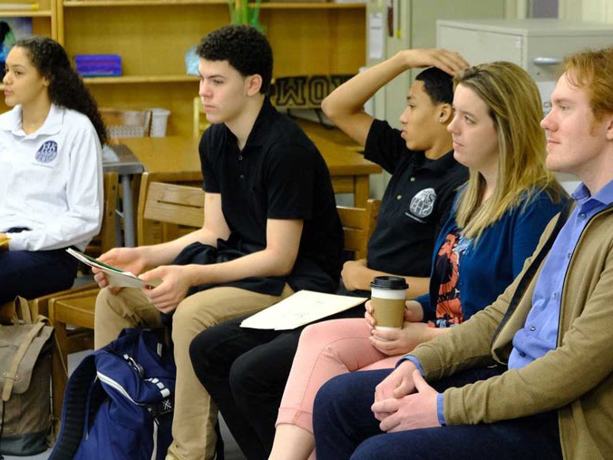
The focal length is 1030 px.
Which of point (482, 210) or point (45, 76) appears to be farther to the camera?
point (45, 76)

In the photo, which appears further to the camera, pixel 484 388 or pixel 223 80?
pixel 223 80

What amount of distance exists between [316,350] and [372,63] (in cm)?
393

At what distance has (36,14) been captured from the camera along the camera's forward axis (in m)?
6.09

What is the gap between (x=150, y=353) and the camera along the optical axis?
2.69m

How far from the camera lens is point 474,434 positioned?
171 cm

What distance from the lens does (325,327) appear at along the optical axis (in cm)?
221

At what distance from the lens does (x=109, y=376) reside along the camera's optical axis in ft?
8.53

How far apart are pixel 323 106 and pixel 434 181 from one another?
54 cm

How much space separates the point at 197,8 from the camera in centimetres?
653

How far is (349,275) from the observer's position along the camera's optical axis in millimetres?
2597

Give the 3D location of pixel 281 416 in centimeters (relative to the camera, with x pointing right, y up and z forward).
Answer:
(-5, -39, 212)

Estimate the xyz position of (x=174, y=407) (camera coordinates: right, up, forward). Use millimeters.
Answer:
(-333, -448, 2593)

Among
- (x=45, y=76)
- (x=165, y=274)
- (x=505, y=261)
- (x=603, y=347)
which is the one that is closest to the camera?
(x=603, y=347)

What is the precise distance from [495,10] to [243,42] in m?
2.46

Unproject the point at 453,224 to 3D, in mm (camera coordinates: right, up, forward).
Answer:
(329, 12, 2288)

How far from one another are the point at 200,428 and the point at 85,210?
893 mm

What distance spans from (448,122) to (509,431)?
3.27ft

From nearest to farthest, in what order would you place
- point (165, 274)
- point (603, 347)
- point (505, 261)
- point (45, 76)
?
point (603, 347) → point (505, 261) → point (165, 274) → point (45, 76)

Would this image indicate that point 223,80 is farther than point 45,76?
No

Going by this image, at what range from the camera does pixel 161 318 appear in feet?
9.03

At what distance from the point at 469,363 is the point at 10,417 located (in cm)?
154

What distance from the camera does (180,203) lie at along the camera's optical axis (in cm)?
319
